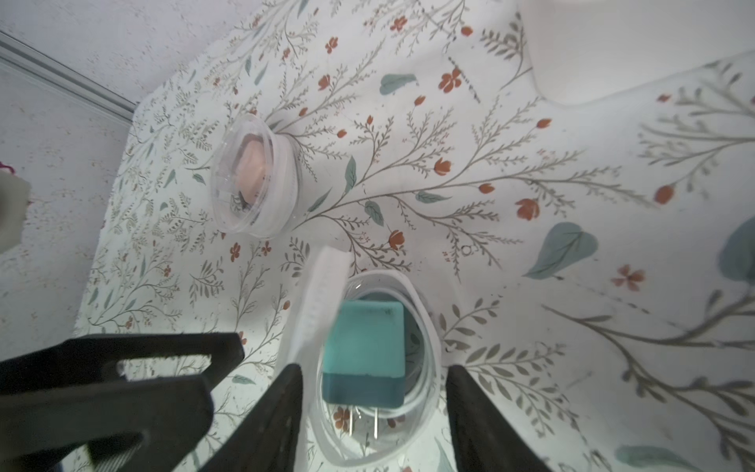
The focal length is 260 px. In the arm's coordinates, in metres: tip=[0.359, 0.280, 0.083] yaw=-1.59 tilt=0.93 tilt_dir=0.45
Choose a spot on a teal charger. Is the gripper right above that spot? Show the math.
Teal charger: pixel (365, 356)
Spot straight below the gripper: (435, 363)
Error right in the picture ~ -0.024 m
Error up in the picture ~ 0.004 m
Picture right, in the arm's axes = (cos(yaw), sin(yaw)) = (cos(-1.59), sin(-1.59)) = (-0.019, -1.000)
Picture up, in the arm's axes = (-sin(yaw), cos(yaw)) = (1.000, -0.019)
Move = error right * picture right + error up * picture up = -0.024 * (-0.019, -1.000) + 0.004 * (1.000, -0.019) = (0.004, 0.024) m
Target = tip + move = (0.359, 0.280) + (0.004, 0.024) = (0.363, 0.304) m
Length of the move = sqrt(0.004**2 + 0.024**2) = 0.024 m
Lined up (within 0.02 m)? 0.024 >= 0.02, so no
